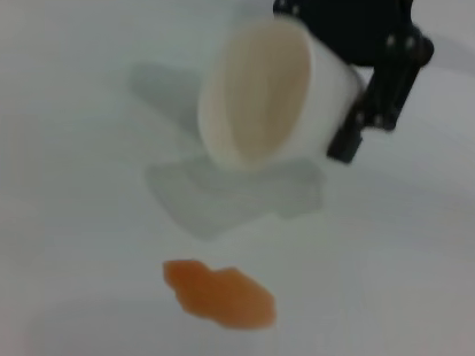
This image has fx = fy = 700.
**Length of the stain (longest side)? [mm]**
57 millimetres.

